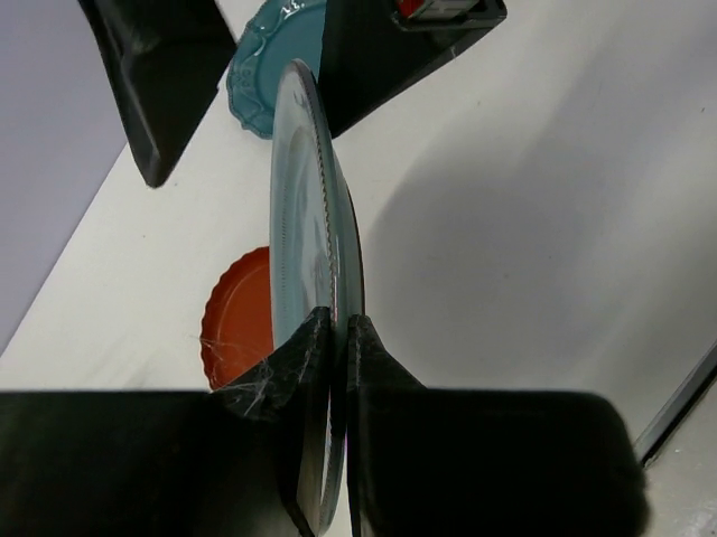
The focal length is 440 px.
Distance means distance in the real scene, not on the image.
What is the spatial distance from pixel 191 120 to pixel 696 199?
0.34 m

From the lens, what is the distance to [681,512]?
27.3cm

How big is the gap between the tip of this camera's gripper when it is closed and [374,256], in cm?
26.7

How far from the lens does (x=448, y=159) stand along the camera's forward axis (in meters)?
0.40

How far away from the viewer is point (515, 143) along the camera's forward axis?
37.3cm

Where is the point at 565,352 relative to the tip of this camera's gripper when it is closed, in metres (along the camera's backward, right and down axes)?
(-0.175, 0.159, 0.043)

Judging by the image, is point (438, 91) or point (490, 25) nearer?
point (490, 25)

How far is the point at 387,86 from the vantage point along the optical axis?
17.3 centimetres

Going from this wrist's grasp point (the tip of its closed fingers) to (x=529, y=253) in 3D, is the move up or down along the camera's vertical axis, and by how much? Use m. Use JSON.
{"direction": "up", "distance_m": 0.032}

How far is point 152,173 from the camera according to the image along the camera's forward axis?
0.14 metres

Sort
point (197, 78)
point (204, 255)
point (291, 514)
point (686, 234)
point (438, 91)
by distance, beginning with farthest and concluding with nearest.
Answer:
point (204, 255) → point (438, 91) → point (686, 234) → point (197, 78) → point (291, 514)

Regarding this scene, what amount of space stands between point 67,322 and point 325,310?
0.62 metres

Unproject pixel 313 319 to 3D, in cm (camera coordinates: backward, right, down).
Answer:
(-13.2, -1.4, 1.4)

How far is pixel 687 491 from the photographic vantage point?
0.27 m

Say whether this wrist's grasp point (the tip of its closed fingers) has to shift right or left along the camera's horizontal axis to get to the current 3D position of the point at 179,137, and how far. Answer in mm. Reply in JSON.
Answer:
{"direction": "left", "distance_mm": 47}

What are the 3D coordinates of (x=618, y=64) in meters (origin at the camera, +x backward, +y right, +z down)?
(-0.348, 0.208, -0.167)

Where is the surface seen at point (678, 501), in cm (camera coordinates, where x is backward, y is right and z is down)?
(-27.4, 20.1, 14.4)

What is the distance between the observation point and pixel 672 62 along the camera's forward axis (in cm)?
33.0

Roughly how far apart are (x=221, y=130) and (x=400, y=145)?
25.2cm

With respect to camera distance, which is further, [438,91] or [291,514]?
[438,91]

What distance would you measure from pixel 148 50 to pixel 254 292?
1.210 ft

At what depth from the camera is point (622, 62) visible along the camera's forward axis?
346mm

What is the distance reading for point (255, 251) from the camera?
459mm

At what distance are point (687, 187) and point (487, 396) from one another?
0.36m

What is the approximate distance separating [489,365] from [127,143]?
0.59 meters

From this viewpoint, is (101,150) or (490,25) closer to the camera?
(490,25)

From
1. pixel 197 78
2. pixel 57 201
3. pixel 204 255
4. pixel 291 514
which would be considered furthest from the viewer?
pixel 57 201
